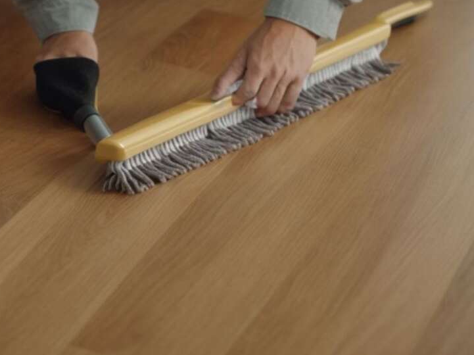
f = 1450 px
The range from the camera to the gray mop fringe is 2.03 metres.
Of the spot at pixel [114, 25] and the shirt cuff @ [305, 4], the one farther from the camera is the spot at pixel [114, 25].
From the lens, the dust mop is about 1.98 metres away.
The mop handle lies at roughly 2.00 metres from the camera.
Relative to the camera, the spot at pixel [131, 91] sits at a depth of 2.20 metres.
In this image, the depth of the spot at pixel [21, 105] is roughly 2.18 metres.
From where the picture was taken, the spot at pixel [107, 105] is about 2.16 metres away.
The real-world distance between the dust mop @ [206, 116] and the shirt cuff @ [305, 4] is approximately 0.22 metres.
